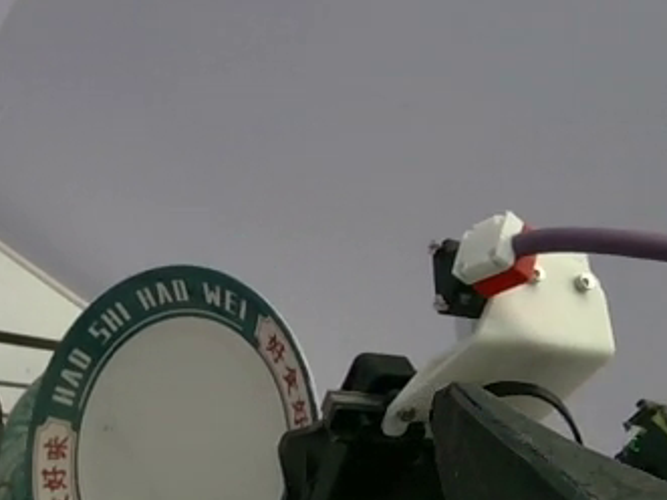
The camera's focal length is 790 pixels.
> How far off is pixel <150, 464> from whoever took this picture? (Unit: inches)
Around 16 inches.
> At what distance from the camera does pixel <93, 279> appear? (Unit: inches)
About 32 inches from the camera.
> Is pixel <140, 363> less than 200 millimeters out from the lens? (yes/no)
no
